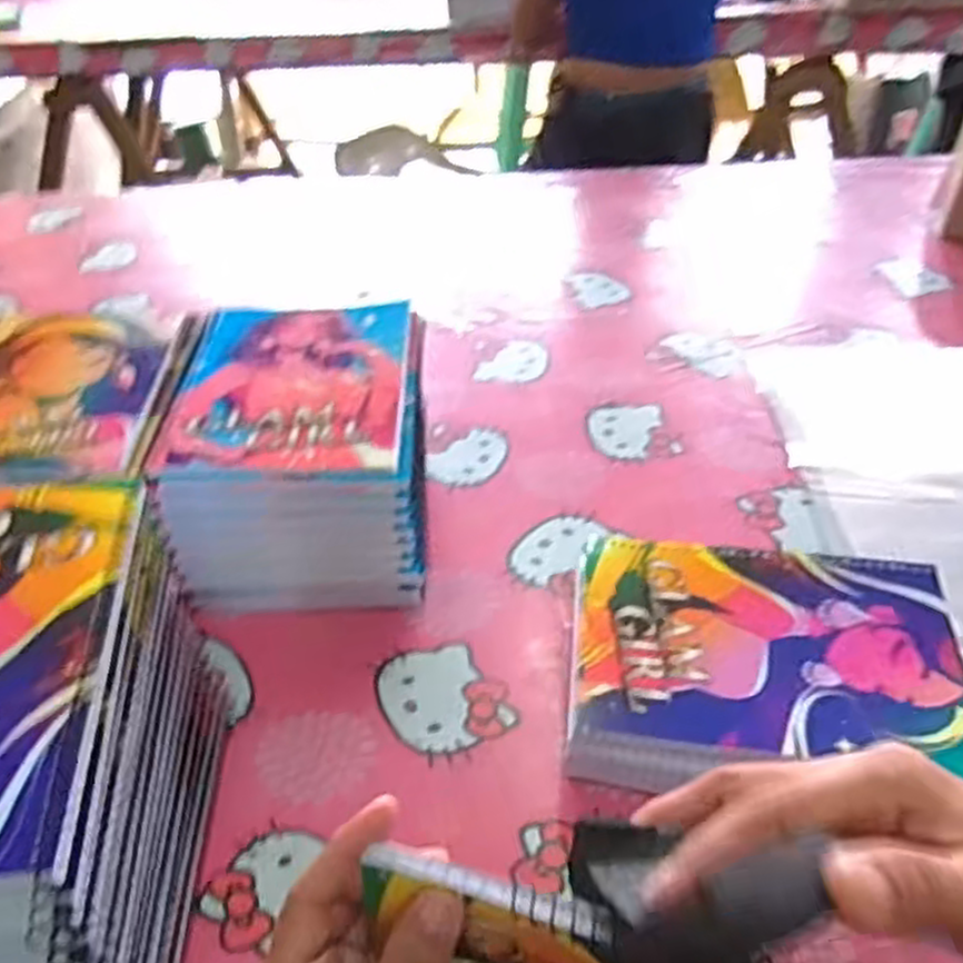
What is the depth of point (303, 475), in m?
0.545
